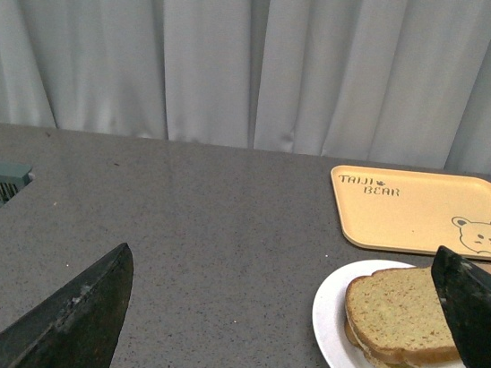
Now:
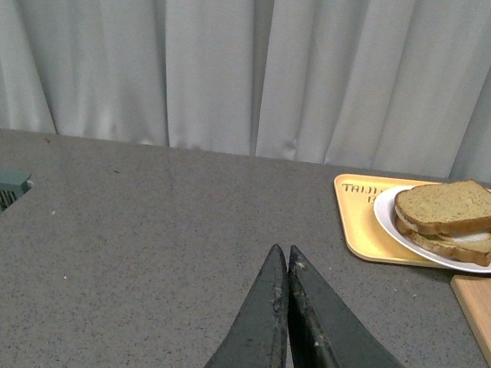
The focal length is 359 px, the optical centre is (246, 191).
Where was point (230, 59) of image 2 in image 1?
[228, 52]
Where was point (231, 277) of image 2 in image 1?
[230, 264]
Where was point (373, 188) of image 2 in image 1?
[369, 179]
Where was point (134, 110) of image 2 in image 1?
[134, 104]
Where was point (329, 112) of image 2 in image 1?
[325, 104]
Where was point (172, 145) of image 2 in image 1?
[171, 138]
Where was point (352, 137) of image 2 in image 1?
[348, 129]
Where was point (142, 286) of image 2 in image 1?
[143, 273]
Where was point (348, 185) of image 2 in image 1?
[344, 176]
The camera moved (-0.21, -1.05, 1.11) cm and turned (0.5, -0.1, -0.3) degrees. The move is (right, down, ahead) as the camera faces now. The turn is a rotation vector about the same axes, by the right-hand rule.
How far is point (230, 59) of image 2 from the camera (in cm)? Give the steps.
Same point in image 1: (228, 52)
Lens distortion: small
With the camera's turn undone = (228, 52) rotated by (-0.5, 0.1, 0.3) degrees = (229, 56)
Parallax in y = 56 − 59 = -3 px, too small to triangulate
Estimated depth ≈ 64.3 cm
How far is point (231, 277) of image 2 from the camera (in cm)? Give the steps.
Same point in image 1: (230, 264)
Lens distortion: small
With the camera's turn undone = (230, 264) rotated by (-0.5, 0.1, 0.3) degrees = (230, 267)
Parallax in y = 267 − 277 = -10 px
Pixels from centre = 267 − 191 = 76 px
Depth = (focal length × move down − pixels from centre × move ahead) / parallax = (359 × (-1.05) − 76 × 1.11) / (-10) = (-376.95 − 84.36) / (-10) = -461.31 / (-10) = 46.1 cm
